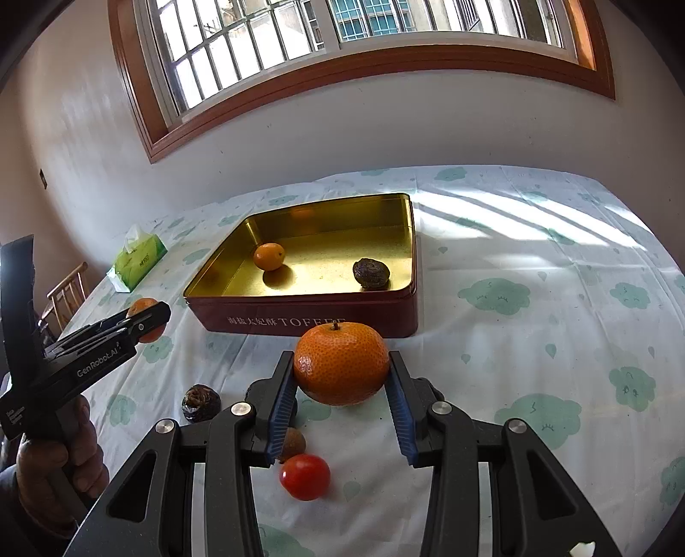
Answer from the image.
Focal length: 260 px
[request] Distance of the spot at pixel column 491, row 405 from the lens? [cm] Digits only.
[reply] 14.7
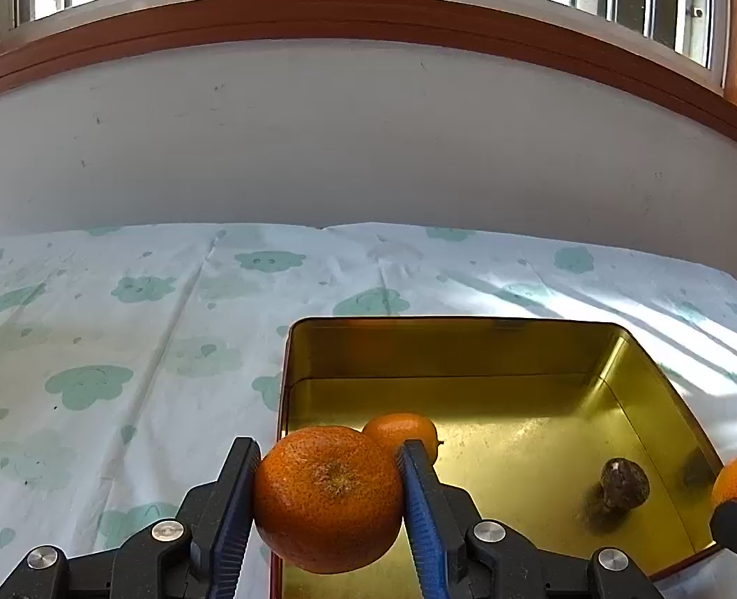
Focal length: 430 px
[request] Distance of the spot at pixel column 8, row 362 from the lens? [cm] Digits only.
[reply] 24.8
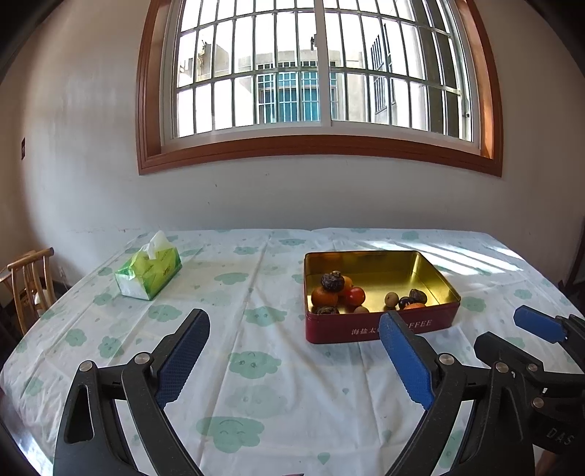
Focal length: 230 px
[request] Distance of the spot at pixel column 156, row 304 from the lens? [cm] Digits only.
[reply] 34.8
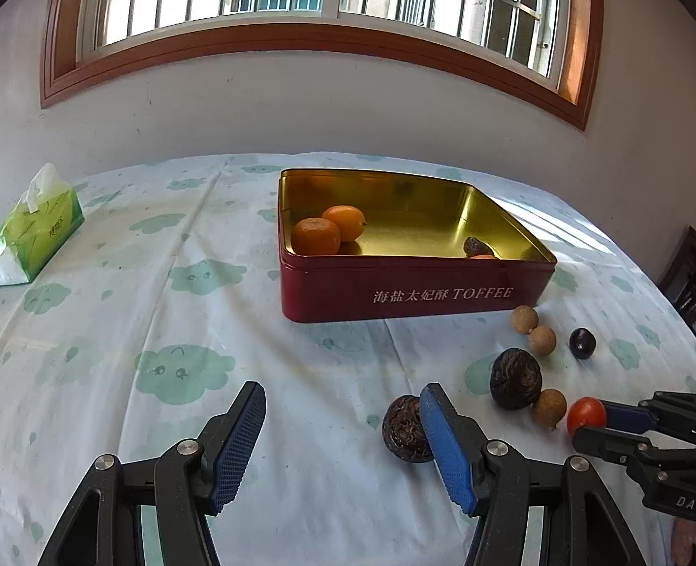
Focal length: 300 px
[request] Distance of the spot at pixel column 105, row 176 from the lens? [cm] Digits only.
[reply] 42.4
